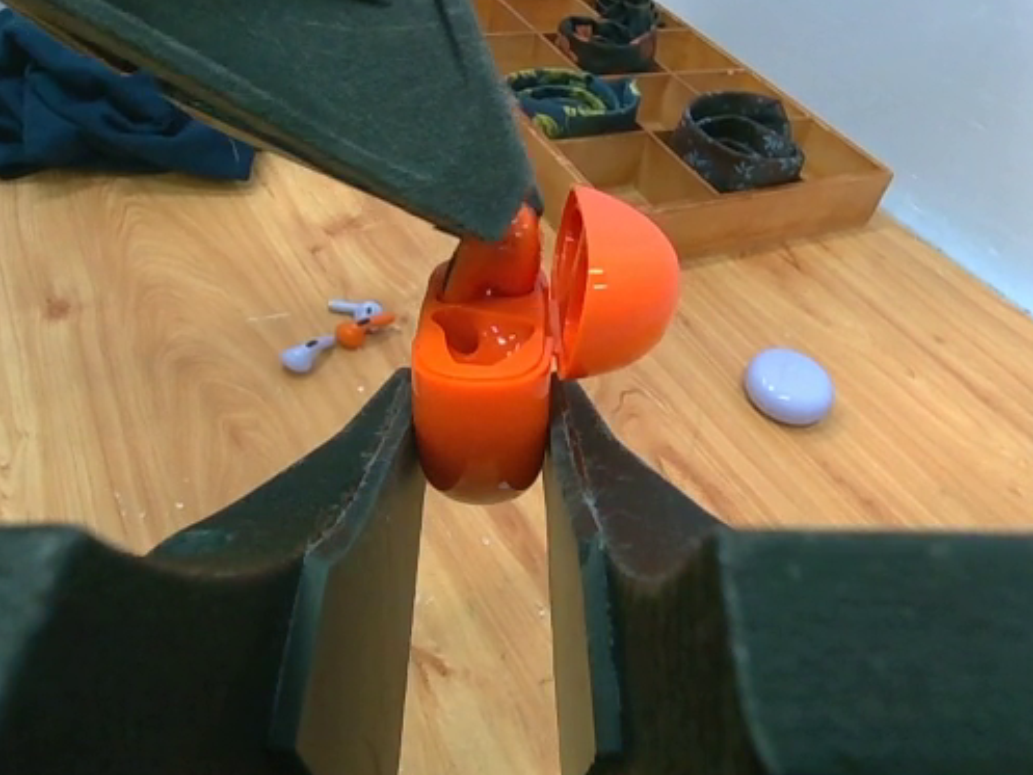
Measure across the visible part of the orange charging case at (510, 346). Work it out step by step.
Physical size ≈ 4.9 cm
Edge pixels: (419, 450), (633, 207)
Size in pixels = √((633 − 419)² + (450 − 207)²) = 324 px
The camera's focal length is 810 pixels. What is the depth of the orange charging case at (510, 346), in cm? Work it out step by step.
Depth = focal length × physical size ÷ size in pixels = 810 × 4.9 ÷ 324 = 12.3 cm
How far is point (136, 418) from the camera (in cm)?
37.0
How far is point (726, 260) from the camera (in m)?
0.563
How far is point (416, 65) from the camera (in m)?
0.112
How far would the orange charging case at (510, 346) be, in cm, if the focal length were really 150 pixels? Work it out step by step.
Depth = focal length × physical size ÷ size in pixels = 150 × 4.9 ÷ 324 = 2.3 cm
